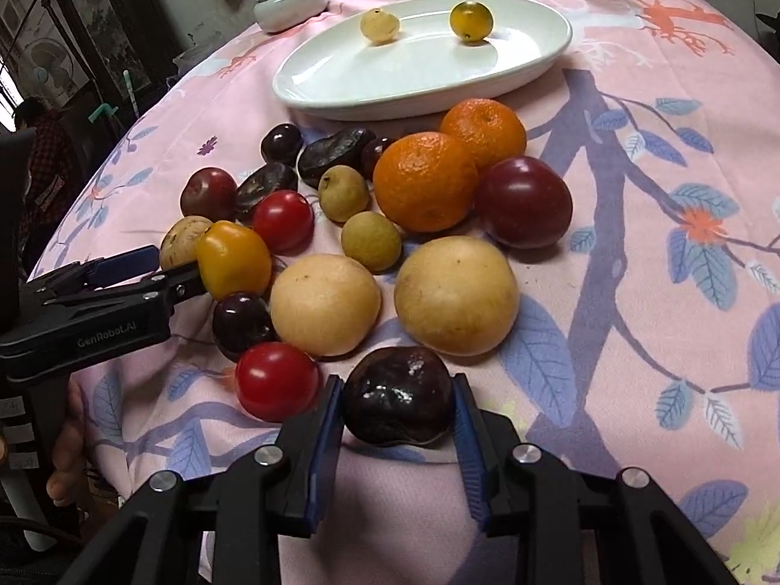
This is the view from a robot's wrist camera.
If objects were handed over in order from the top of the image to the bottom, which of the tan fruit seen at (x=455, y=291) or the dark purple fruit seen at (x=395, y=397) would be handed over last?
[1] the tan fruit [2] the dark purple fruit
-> 2
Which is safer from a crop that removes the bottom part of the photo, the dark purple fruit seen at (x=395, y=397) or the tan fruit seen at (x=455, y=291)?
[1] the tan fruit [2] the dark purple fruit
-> 1
